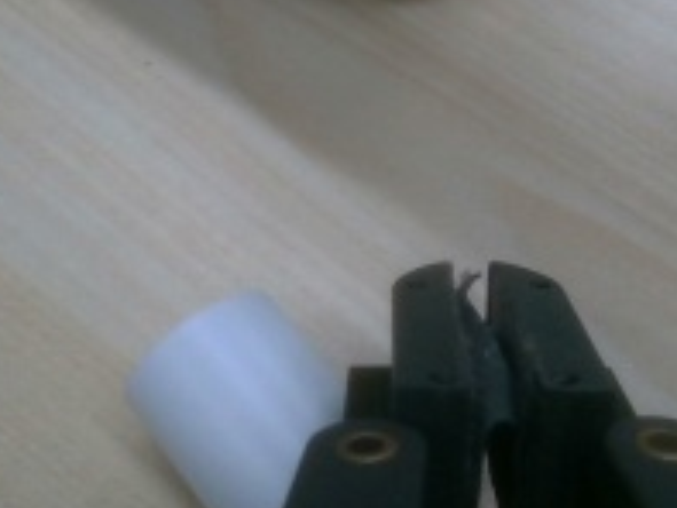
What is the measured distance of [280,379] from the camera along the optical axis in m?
0.092

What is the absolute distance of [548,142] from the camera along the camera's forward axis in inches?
5.73

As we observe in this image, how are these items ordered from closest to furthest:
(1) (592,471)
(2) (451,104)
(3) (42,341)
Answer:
1. (1) (592,471)
2. (3) (42,341)
3. (2) (451,104)

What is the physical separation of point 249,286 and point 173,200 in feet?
0.073

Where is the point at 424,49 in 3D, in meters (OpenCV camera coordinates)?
(0.018, -0.042, 0.154)

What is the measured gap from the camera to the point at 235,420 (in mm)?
89

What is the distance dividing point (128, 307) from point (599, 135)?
0.312 ft

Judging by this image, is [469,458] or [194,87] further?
[194,87]

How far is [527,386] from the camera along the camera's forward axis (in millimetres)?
76

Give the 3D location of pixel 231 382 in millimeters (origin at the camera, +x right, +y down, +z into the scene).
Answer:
(-13, 16, 94)

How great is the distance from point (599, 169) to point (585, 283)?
2.5 centimetres

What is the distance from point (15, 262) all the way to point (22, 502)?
0.041 metres

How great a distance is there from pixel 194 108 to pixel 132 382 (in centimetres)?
5.6

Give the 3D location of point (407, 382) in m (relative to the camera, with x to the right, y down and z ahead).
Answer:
(0.007, 0.013, 0.075)

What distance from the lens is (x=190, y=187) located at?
0.141 m

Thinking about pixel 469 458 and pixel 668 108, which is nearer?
pixel 469 458

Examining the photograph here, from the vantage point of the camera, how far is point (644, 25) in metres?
0.158

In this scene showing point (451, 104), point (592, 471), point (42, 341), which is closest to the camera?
point (592, 471)

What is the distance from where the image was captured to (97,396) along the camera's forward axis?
0.409 feet

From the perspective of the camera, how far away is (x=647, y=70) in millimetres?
153

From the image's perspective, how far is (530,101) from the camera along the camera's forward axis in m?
0.149

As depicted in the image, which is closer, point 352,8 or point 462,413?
point 462,413

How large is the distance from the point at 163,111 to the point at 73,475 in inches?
2.69
